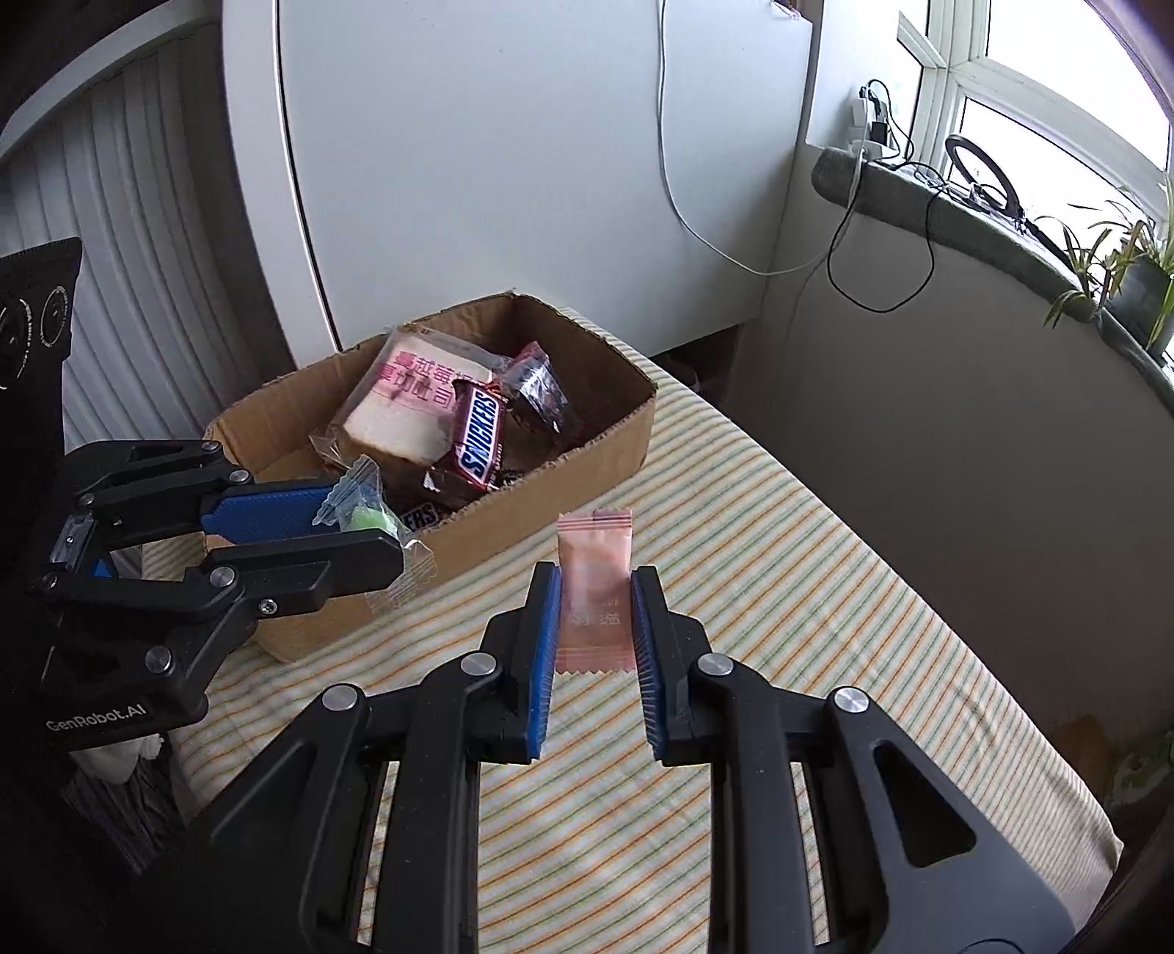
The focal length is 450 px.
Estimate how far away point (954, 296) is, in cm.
39.0
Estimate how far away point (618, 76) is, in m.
0.299
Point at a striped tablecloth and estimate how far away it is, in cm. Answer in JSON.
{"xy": [771, 588], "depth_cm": 23.3}
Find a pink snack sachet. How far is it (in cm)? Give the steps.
Location: (595, 580)
Edge pixels: (591, 512), (595, 672)
Size in the image = sqrt((595 - 591)**2 + (672 - 512)**2) = 160 px
Physical size ~ 4.5 cm
Depth = focal length * physical size / size in the image = 450 * 4.5 / 160 = 12.7 cm
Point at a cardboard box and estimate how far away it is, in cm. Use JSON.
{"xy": [514, 522], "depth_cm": 22.5}
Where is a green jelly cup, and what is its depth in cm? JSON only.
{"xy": [367, 518], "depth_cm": 11.1}
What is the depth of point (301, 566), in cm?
9.1
